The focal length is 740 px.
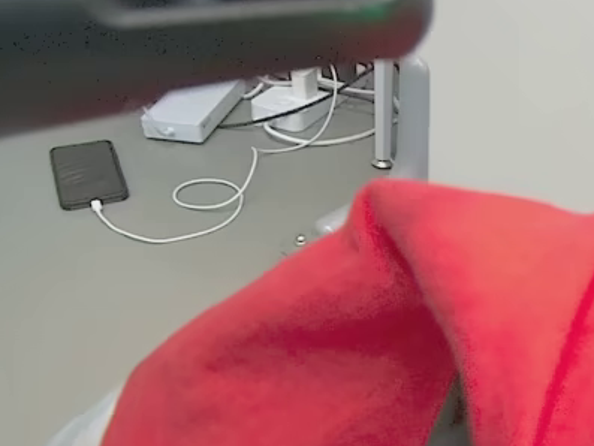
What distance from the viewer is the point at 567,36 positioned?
67.1 cm

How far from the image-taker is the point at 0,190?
3.722 ft

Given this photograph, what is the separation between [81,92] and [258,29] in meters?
0.020

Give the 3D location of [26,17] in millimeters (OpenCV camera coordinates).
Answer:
(-26, -20, 86)

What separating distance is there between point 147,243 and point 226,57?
929 millimetres

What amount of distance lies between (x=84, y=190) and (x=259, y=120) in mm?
286

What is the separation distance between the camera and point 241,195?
3.543 feet

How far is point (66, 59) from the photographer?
8.8 cm

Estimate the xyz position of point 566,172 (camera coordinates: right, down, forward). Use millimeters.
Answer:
(271, -56, 731)

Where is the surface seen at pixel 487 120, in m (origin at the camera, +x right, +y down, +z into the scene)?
(0.202, -0.116, 0.802)

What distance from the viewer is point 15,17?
3.36 inches

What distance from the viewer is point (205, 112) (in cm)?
123.9

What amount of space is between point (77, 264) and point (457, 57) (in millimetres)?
507

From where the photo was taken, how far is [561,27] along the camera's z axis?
0.674 m

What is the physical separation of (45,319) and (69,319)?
2.4 cm

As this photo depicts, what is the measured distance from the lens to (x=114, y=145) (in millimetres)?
1234

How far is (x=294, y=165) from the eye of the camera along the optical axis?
45.21 inches

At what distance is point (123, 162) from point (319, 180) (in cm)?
27.9
